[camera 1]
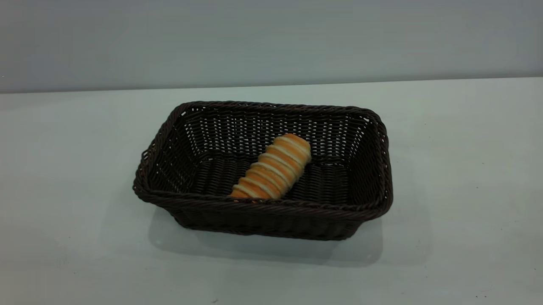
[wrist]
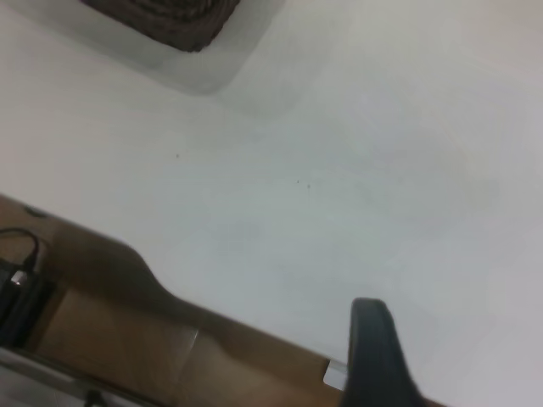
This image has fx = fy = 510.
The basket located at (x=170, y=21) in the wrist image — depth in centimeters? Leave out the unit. 37.1
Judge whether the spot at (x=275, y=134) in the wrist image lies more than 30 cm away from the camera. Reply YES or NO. YES
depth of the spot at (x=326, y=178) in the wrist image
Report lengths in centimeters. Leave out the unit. 45.0
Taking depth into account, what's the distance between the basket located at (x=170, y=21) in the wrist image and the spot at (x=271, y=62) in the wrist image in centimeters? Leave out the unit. 13.3
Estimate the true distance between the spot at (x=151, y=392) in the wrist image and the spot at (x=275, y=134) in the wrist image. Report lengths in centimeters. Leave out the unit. 101.8
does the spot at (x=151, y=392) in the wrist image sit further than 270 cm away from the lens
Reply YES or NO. NO
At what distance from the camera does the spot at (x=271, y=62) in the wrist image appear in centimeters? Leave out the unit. 48.2
